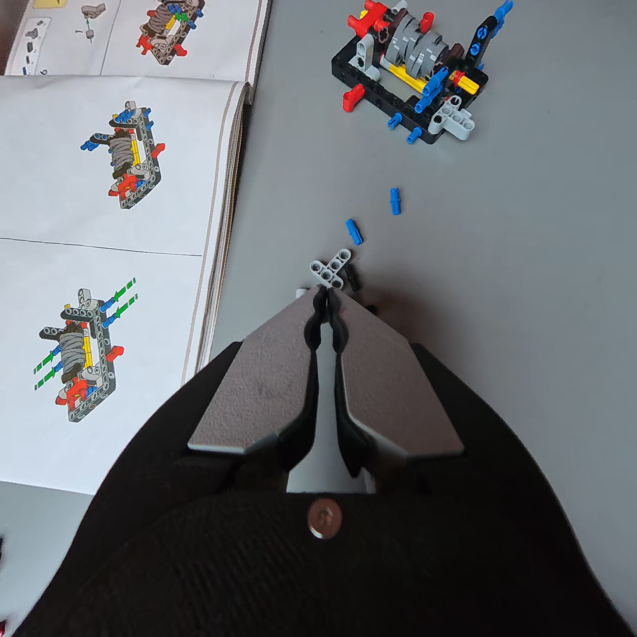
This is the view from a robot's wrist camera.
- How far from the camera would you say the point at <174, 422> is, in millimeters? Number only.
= 72
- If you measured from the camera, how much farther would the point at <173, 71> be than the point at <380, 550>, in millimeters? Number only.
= 164
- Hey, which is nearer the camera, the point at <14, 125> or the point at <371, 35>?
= point at <371, 35>
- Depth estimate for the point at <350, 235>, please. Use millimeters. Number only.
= 175
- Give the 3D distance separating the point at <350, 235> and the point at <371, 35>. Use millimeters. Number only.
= 120
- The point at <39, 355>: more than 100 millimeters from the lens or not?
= Yes
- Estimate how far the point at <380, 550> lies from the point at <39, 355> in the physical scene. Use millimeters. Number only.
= 225
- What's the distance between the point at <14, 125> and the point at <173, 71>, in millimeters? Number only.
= 111
